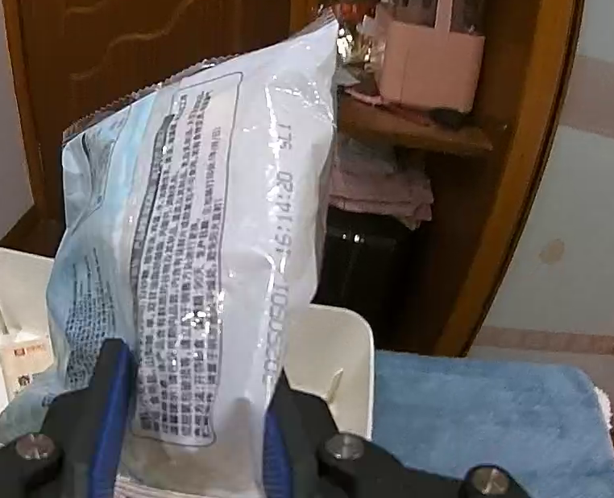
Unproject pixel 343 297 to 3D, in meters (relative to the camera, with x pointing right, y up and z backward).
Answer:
(0.088, -0.112, -1.153)

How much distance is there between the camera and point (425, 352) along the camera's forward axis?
100.0cm

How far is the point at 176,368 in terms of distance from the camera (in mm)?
99

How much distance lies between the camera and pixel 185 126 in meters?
0.114

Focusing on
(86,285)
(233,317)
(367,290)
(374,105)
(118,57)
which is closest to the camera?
(233,317)

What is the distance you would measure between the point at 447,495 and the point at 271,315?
50 mm

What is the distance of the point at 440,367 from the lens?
0.422m

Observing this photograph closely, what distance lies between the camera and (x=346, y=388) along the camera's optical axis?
34.4 centimetres

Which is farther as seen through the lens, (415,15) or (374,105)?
(374,105)

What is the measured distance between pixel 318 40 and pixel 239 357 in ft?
0.265

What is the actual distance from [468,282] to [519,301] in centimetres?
13.5

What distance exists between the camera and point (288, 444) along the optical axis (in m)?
0.083

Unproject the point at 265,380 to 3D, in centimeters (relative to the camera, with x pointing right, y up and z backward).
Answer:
(-0.8, -2.7, -9.9)

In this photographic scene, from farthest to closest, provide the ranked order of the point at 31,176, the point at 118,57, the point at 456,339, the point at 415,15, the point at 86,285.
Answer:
the point at 31,176 → the point at 118,57 → the point at 456,339 → the point at 415,15 → the point at 86,285

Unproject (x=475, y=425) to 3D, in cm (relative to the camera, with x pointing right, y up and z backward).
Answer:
(14.5, -14.4, -37.4)

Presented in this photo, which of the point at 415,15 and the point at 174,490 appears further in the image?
the point at 415,15

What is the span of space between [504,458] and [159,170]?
362 mm

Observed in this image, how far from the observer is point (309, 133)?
11.1cm

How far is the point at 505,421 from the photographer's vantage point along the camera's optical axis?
38.0 centimetres

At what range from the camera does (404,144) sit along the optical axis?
76.9cm

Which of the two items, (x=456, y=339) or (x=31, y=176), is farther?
(x=31, y=176)

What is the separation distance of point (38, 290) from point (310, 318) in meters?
0.217

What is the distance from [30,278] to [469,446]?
377mm
